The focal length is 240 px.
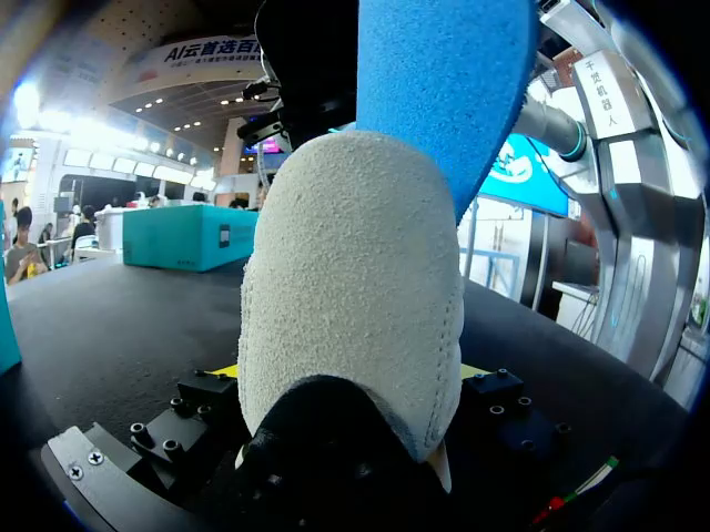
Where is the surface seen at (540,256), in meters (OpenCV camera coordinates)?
(1.552, -0.124, 1.485)

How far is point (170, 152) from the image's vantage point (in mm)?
4536

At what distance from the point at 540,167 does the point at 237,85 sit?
255.64 inches

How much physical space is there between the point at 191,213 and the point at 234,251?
7.54 inches

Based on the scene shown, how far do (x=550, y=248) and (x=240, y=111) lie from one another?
7694 millimetres

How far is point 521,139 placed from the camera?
1.19 meters

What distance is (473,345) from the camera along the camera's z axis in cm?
21.7

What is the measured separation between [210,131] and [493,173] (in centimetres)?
743.3

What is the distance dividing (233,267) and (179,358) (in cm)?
38.5

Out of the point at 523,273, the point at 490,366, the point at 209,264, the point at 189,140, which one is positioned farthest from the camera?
the point at 189,140

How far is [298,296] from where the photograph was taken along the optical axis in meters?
0.06

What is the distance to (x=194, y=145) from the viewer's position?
511.2 cm

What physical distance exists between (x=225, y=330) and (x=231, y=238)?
0.40 meters

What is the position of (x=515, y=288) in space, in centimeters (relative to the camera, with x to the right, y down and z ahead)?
(163.2, 17.3, 195.6)

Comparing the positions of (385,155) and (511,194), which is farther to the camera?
(511,194)

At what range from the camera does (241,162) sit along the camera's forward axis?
5.58 m

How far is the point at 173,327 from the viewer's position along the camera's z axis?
0.18 metres

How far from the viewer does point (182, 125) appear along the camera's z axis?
4.65m

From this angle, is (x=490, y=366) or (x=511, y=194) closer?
(x=490, y=366)

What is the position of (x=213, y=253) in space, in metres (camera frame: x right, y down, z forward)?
(-0.310, -0.041, 0.455)

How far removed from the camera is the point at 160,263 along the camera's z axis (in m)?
0.40

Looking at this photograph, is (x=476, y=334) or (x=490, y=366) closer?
(x=490, y=366)

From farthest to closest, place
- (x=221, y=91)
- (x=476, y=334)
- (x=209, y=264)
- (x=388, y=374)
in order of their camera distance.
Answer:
1. (x=221, y=91)
2. (x=209, y=264)
3. (x=476, y=334)
4. (x=388, y=374)
